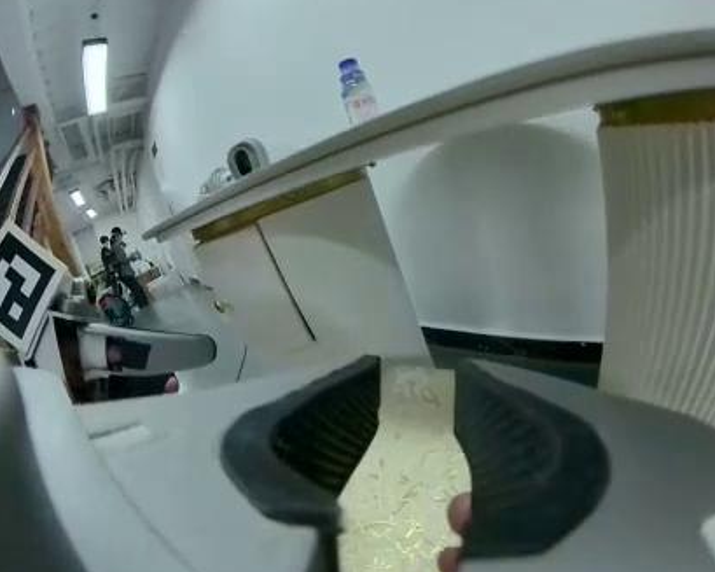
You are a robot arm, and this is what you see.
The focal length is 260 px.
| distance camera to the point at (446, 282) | 33.3 in |
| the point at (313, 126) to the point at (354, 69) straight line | 19.4 in |
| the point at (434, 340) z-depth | 40.3 in |
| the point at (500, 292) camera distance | 28.6 in |
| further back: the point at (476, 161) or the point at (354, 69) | the point at (476, 161) |
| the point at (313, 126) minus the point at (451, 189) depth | 8.9 in |
